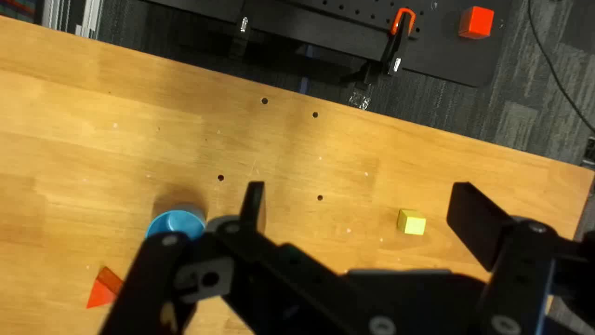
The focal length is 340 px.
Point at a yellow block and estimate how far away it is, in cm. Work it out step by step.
Position in the image: (412, 220)
Edge pixels: (397, 220), (425, 224)
Size in the image = √((425 − 397)² + (224 − 220)²) = 28 px
Actual size ≈ 4.6 cm
Depth = focal length × actual size / size in the image = 340 × 4.6 / 28 = 55.9 cm
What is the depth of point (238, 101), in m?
0.52
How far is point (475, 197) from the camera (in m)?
0.14
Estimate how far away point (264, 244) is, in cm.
10.6
